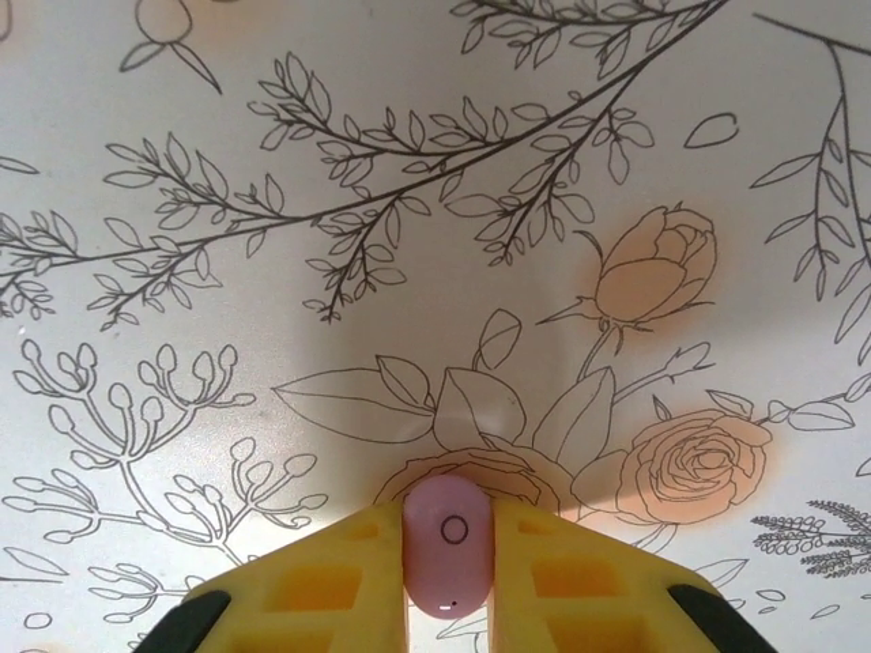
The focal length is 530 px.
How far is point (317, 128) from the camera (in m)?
0.068
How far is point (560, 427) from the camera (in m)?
0.089
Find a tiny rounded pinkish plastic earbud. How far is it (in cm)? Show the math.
Pixel: (449, 550)
Opposite edges: (448, 475), (448, 618)
Size in pixels = 618 - 475 = 143 px
Real size: about 2.3 cm
Distance from the camera = focal length * real size / size in pixels = 530 * 2.3 / 143 = 8.5 cm
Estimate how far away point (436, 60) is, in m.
0.065
